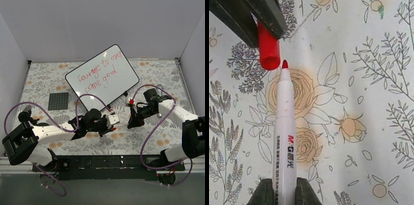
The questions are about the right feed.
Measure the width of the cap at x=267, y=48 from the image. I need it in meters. About 0.011 meters, judging by the image.
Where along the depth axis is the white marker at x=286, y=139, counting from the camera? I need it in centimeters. Its depth is about 12.6 centimeters.
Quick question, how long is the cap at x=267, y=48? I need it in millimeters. I'd put the cap at x=267, y=48 at 22 millimeters.
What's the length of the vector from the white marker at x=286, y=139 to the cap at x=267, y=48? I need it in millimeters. Roughly 58 millimeters.
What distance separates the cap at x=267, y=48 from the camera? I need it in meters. 0.158 meters or so.
